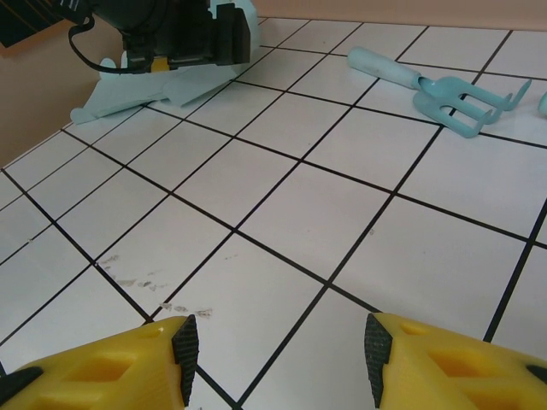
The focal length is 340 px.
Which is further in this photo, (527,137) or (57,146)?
(57,146)

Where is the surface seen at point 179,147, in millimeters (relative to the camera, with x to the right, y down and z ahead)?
(-114, -75, 412)

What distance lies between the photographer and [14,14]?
50.0cm

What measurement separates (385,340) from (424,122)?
0.307 m

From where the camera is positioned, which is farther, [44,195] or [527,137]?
[44,195]

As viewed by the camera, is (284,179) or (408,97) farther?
(408,97)

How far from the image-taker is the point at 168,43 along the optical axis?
0.332 metres

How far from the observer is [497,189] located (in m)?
0.263

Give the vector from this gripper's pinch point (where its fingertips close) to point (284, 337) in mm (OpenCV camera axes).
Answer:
(5, 53, 134)

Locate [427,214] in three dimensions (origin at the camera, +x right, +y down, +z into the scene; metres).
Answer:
(0.121, 0.005, 0.263)

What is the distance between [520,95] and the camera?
0.322 meters

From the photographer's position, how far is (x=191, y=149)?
0.403 meters

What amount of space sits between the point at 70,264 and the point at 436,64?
17.86 inches

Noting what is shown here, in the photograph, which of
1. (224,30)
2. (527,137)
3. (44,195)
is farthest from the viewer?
(44,195)

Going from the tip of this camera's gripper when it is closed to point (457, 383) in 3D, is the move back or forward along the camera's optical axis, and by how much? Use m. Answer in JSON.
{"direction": "back", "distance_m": 0.035}

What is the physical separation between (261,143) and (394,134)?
0.139 meters

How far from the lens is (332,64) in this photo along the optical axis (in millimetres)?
454

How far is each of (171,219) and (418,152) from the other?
0.796ft

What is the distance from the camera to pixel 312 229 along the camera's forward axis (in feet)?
0.925

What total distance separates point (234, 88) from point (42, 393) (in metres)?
0.467

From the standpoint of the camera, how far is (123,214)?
35.3 centimetres

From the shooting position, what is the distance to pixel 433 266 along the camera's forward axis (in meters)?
0.235

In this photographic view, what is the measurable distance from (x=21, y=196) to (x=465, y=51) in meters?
0.575

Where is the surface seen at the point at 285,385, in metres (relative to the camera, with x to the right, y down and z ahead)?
(0.008, 0.109, 0.207)

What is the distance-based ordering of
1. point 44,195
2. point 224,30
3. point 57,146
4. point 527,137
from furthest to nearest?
point 57,146, point 44,195, point 224,30, point 527,137

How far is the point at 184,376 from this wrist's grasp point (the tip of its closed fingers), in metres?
0.027

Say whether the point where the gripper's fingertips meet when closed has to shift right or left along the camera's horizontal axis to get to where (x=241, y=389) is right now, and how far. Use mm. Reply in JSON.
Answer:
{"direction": "left", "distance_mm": 22}
